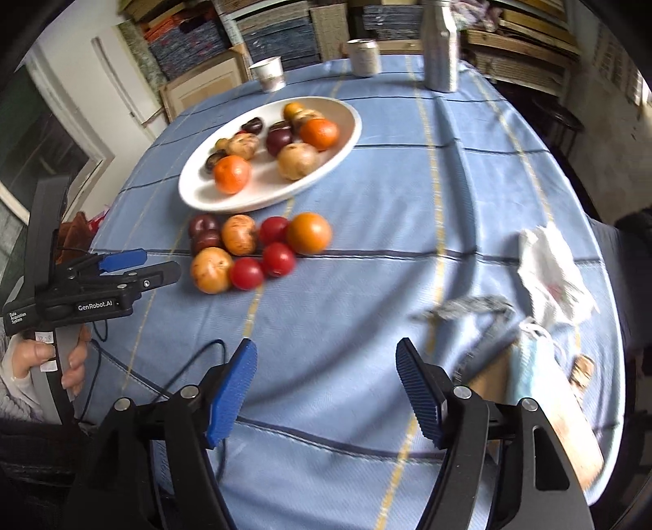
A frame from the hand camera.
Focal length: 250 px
- Hey, which is nearer the camera, the spot at pixel 264,203 or the spot at pixel 317,411? Use a full sentence.
- Comparing the spot at pixel 264,203 and the spot at pixel 317,411, the smaller distance from the camera belongs to the spot at pixel 317,411.
- Hey, which is nearer the camera, the spot at pixel 167,120 or the spot at pixel 504,346? Use a full sentence.
- Comparing the spot at pixel 167,120 and the spot at pixel 504,346, the smaller distance from the camera belongs to the spot at pixel 504,346.
- Hey, which is nearer the camera, the spot at pixel 478,98 or the spot at pixel 195,127? Use a full sentence.
- Comparing the spot at pixel 478,98 and the spot at pixel 195,127, the smaller distance from the camera belongs to the spot at pixel 478,98.
- What distance is the spot at pixel 404,105 from the camera at? Use a full sentence.
- The spot at pixel 404,105 appears at a camera distance of 12.9 inches.
- Straight-line distance, the spot at pixel 195,127 to the spot at pixel 404,105? Use a full sentence.
- Measured point to point, the spot at pixel 195,127 and the spot at pixel 404,105 are 19.7 inches apart.
- How long would a straight line from the spot at pixel 478,98 to the spot at pixel 167,120 be? Use a full sentence.
- The straight-line distance between the spot at pixel 478,98 and the spot at pixel 167,120 is 71.8 inches.
